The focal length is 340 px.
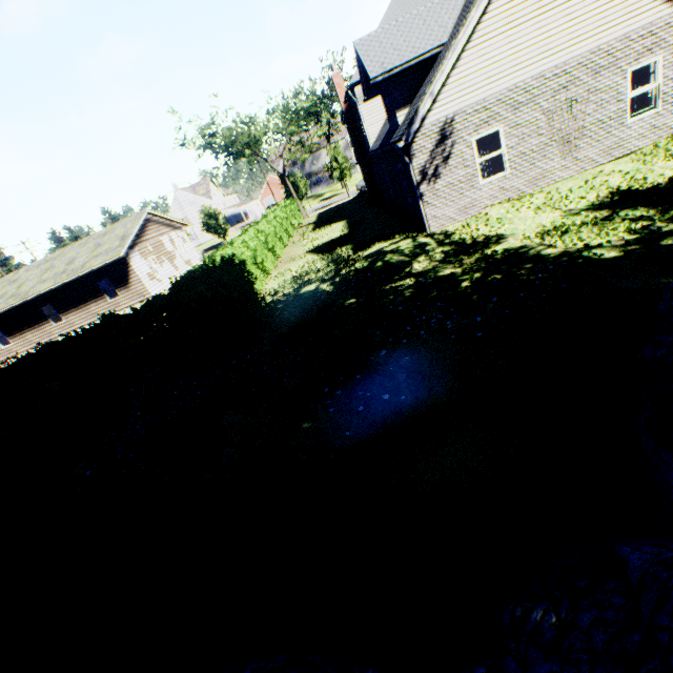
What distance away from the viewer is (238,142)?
35.8 metres

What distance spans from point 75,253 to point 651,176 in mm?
32716

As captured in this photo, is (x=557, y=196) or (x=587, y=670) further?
(x=557, y=196)

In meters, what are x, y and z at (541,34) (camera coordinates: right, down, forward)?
(6.27, -9.27, 10.31)

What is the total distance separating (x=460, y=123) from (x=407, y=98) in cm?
234

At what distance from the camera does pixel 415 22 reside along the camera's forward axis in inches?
463

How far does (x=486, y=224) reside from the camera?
421 inches

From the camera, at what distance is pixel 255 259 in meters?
18.6

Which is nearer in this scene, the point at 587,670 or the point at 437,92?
the point at 587,670

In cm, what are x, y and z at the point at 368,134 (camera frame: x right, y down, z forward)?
(191, -1206, 2005)

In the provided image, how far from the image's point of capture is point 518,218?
10445mm

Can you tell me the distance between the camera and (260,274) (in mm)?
16641

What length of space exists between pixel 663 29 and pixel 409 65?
7623 millimetres

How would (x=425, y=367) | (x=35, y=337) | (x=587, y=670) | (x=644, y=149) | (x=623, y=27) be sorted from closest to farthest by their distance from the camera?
(x=587, y=670)
(x=425, y=367)
(x=623, y=27)
(x=644, y=149)
(x=35, y=337)

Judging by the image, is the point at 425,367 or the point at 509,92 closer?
the point at 425,367

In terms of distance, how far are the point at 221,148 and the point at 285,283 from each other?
29.3 meters

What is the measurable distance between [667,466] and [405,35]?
580 inches

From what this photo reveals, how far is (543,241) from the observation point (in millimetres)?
8711

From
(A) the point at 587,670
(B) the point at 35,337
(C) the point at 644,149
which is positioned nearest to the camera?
(A) the point at 587,670

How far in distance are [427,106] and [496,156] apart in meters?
3.26

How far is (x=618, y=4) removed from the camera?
32.9 feet

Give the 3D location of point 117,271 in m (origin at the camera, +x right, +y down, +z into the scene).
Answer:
(-15.20, -4.48, 23.33)

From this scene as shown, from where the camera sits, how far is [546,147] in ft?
38.3
